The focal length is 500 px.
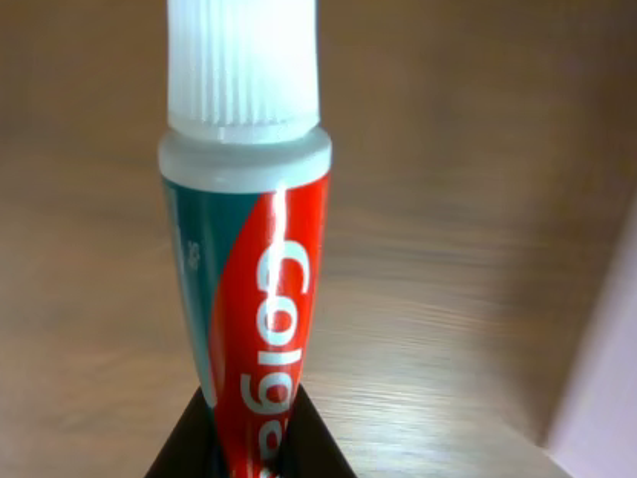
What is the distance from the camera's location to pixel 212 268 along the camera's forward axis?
60mm

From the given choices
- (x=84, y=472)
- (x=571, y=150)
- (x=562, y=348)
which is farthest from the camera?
(x=562, y=348)

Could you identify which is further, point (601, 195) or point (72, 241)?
point (601, 195)

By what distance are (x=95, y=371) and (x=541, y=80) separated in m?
0.241

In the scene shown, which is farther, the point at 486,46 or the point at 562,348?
the point at 562,348

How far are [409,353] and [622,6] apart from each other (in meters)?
0.190

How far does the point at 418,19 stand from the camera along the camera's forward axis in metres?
0.215

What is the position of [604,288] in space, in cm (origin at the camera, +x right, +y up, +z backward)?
(15.2, -2.7, -28.7)

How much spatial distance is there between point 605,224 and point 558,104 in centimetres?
7.2

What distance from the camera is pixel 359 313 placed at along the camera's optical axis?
0.243 meters

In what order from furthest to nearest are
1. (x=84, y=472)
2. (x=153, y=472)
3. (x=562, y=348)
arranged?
(x=562, y=348) > (x=84, y=472) > (x=153, y=472)

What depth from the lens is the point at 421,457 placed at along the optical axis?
27.9cm

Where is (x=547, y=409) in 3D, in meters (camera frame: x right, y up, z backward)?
(0.128, -0.096, -0.298)

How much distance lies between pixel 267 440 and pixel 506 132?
0.212 m

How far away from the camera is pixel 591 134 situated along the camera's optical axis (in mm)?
259

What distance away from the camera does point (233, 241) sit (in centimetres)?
5.9

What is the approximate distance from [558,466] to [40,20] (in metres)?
0.353

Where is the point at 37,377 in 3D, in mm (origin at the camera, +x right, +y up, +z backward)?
(-121, -60, -201)

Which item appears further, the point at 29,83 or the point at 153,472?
the point at 29,83

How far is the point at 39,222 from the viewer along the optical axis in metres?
0.186

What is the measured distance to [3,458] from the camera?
205 millimetres

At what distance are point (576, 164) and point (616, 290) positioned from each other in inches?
3.02

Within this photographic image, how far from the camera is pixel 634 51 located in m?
0.254
